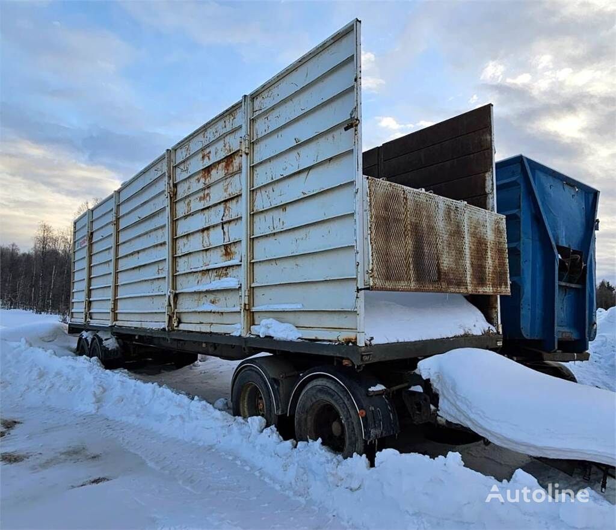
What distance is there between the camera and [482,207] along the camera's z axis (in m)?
4.99

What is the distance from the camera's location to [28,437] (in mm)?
4812

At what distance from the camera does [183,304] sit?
20.3 ft

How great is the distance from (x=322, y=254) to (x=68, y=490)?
8.99 feet

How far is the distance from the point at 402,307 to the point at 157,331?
418 centimetres

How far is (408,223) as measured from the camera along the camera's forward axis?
3807mm

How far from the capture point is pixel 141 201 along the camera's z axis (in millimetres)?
7602

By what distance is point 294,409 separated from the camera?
14.0 ft

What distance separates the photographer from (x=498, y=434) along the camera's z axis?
300 cm

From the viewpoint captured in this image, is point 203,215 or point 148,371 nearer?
point 203,215

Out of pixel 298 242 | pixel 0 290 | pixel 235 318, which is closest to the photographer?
pixel 298 242

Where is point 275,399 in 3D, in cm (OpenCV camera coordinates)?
(-32, 133, 433)

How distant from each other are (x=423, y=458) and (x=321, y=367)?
47.7 inches

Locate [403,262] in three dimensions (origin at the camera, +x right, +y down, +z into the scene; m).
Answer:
(0.80, -0.02, 3.68)

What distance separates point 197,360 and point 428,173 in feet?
22.7

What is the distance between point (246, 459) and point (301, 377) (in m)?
0.87

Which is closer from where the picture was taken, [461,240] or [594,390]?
[594,390]

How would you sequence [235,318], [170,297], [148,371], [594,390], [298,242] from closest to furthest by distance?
[594,390], [298,242], [235,318], [170,297], [148,371]

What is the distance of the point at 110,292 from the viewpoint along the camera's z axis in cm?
887

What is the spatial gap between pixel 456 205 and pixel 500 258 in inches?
37.7

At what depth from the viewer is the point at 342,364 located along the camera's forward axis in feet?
12.5

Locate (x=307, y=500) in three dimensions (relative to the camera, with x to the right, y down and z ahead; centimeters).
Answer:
(-1, 172, 319)

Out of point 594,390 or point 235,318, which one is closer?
point 594,390
